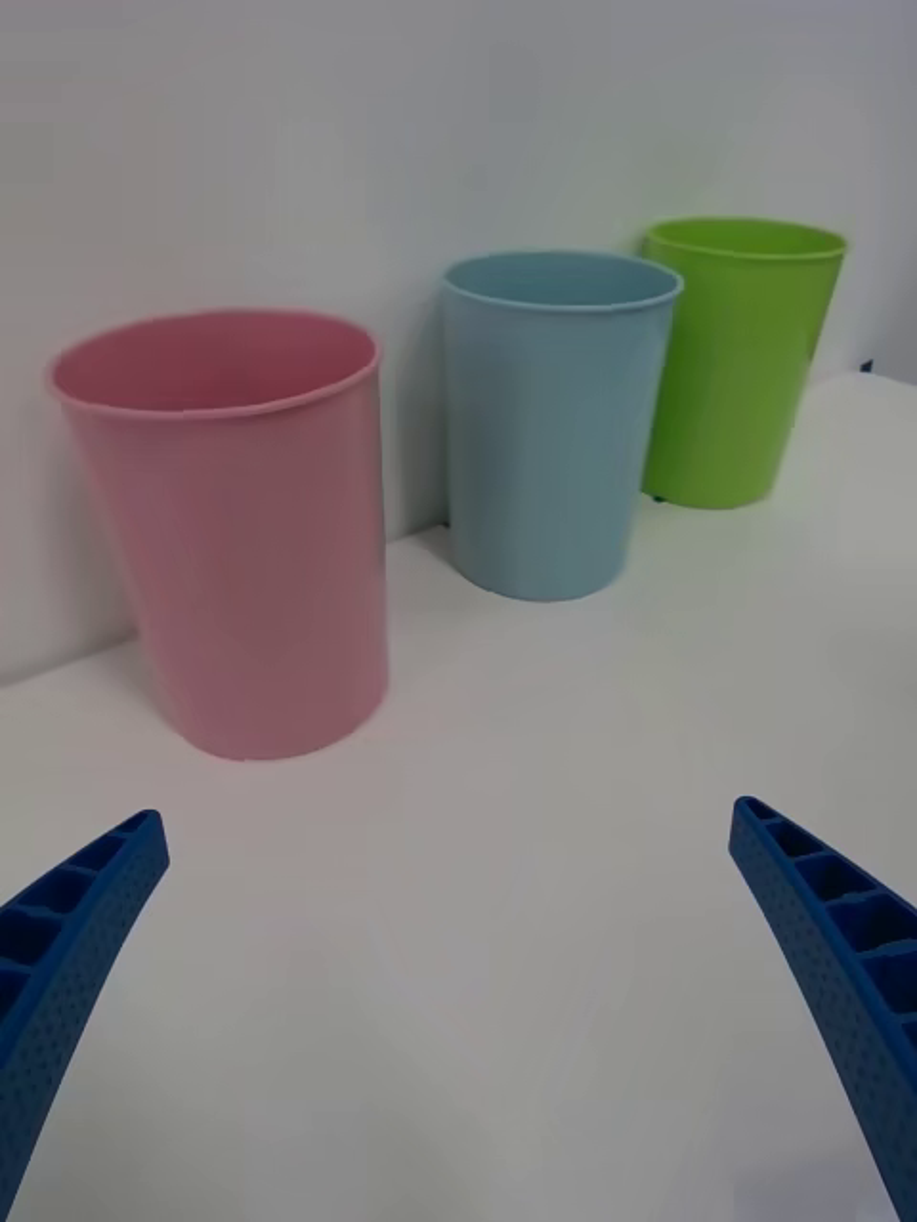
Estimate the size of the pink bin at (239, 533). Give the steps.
Real size ≈ 26.7 cm
Edge pixels: (211, 311), (233, 759)
Apparent size = √((233 - 211)² + (759 - 311)²) = 449 px
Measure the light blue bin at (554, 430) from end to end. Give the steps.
Real size ≈ 26.5 cm
Edge pixels: (498, 592), (569, 253)
Apparent size = √((569 - 498)² + (592 - 253)²) = 346 px
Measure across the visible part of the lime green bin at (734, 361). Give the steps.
Real size ≈ 26.5 cm
Edge pixels: (743, 218), (743, 505)
Apparent size = 505 - 218 = 287 px
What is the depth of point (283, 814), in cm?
42.3
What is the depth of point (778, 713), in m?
0.481
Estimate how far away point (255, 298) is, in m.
0.491
